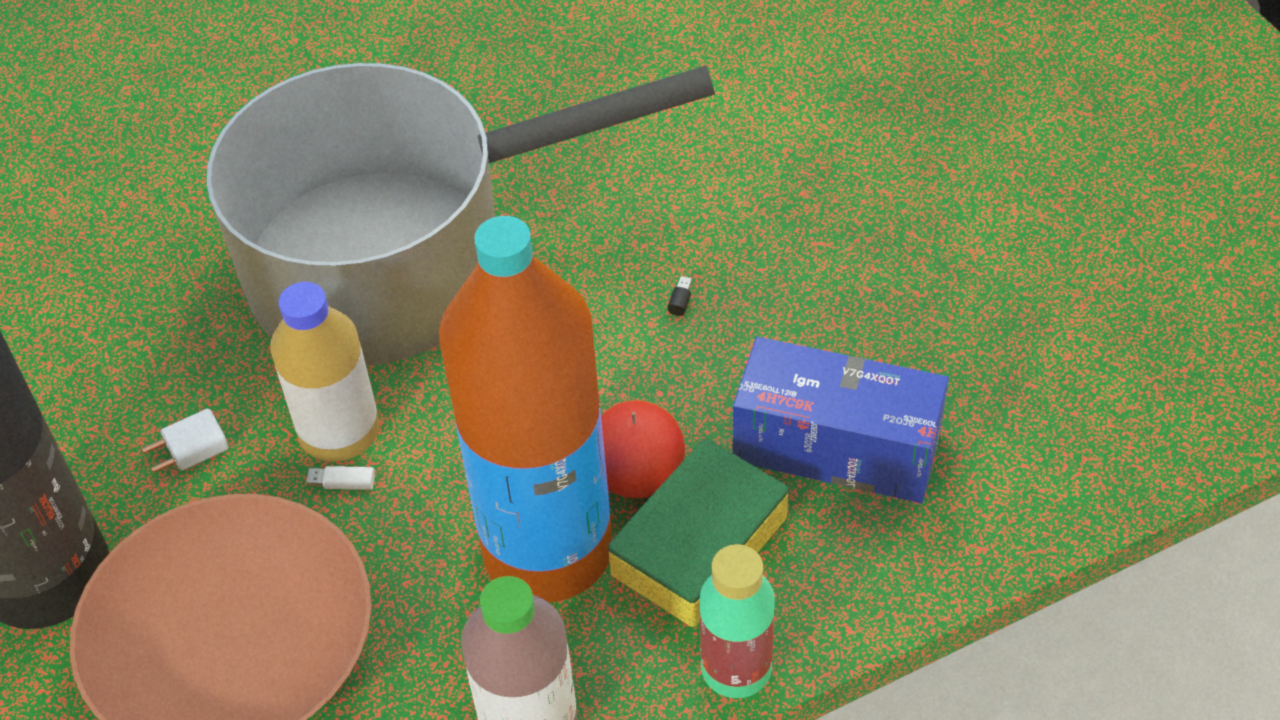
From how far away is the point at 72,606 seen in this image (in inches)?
47.15

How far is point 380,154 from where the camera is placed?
142.6 centimetres

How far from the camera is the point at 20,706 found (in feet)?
3.823

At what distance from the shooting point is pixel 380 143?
1416mm

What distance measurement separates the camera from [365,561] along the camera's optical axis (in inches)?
48.14

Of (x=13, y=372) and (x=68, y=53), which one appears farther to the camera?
(x=68, y=53)

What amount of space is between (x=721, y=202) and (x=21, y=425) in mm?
569

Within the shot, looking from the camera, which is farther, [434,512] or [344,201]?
[344,201]

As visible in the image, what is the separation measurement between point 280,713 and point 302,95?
475 millimetres

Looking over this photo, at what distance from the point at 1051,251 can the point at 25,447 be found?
2.446ft

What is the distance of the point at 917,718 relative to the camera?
2169mm

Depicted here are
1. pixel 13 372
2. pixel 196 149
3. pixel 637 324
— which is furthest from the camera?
pixel 196 149

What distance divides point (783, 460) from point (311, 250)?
1.345 feet

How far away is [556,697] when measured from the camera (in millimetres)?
1080

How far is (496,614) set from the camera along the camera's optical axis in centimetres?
102.4

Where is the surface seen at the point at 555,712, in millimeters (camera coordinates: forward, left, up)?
(1091, 51, -211)

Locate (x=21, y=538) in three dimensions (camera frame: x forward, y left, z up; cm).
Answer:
(112.5, 38.2, -11.0)

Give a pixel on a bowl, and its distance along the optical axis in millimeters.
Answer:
[222, 615], 1196 millimeters
